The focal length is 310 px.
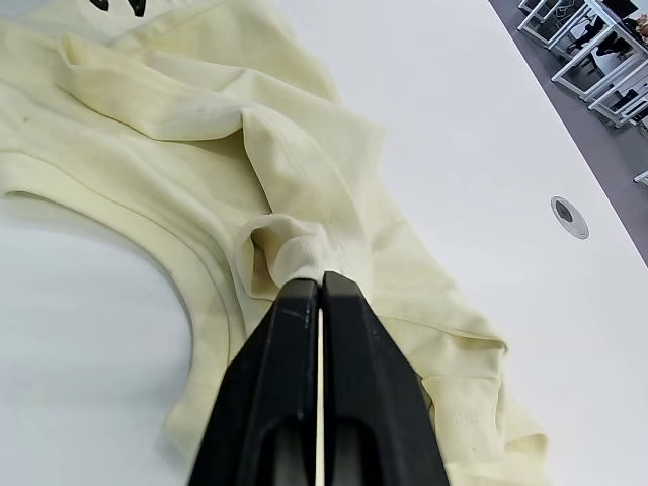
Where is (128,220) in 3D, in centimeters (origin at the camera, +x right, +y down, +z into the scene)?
(-9.2, -1.9, 14.5)

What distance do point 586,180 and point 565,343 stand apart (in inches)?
11.66

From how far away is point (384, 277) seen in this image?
0.605 feet

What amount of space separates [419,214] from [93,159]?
21.3 cm

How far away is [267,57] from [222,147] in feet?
0.31

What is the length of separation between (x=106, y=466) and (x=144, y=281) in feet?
0.23

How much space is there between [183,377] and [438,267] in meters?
0.15

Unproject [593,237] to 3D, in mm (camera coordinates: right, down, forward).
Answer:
(308, -26, 349)

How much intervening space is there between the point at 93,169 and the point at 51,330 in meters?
0.08

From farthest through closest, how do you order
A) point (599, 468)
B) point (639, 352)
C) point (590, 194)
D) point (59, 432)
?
point (590, 194) → point (639, 352) → point (599, 468) → point (59, 432)

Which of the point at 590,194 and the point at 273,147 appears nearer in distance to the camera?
the point at 273,147

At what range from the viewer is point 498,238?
0.905ft

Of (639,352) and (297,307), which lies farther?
(639,352)

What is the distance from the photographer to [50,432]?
106mm

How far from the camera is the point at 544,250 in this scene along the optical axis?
296 mm

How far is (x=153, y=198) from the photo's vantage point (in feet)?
0.50

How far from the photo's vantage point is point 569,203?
1.192 ft

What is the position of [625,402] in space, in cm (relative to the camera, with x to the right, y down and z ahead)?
(24.4, 11.5, 24.4)

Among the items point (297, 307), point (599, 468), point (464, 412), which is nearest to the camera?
point (297, 307)

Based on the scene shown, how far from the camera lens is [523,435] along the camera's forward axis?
0.561ft

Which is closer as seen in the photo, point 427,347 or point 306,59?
point 427,347

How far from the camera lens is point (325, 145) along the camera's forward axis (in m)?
0.20

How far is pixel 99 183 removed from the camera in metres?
0.15
